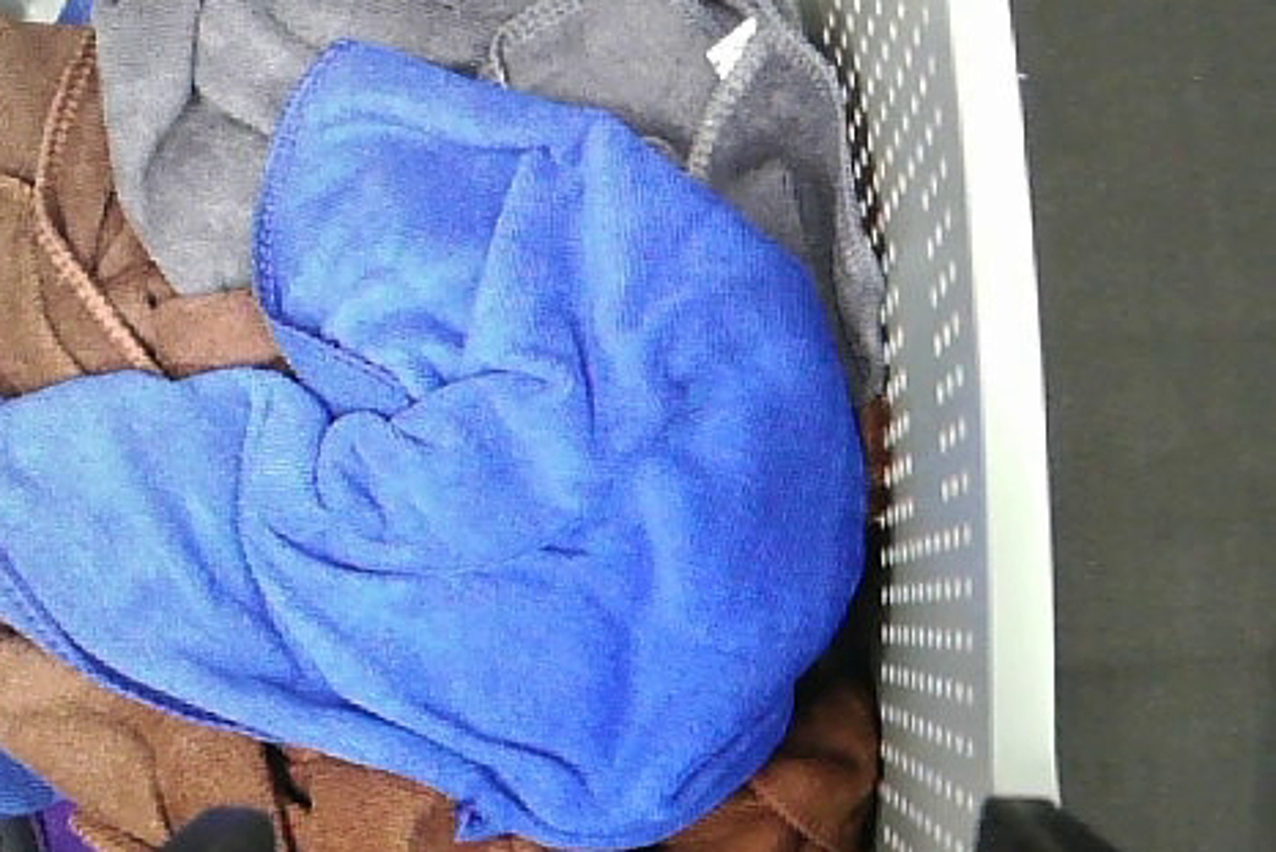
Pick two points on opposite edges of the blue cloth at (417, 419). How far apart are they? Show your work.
Physical size ≈ 17.0 cm
Edges: (282, 741), (551, 102)
Size in the image = √((551 - 282)² + (741 - 102)²) = 693 px
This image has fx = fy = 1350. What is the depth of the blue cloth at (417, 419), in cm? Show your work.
Distance = focal length × physical size / size in the image = 1350 × 17.0 / 693 = 33.1 cm
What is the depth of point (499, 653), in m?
0.341
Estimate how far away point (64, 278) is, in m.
0.334
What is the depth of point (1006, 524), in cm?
24.1
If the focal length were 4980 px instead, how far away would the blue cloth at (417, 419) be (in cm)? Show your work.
Distance = focal length × physical size / size in the image = 4980 × 17.0 / 693 = 122.2 cm
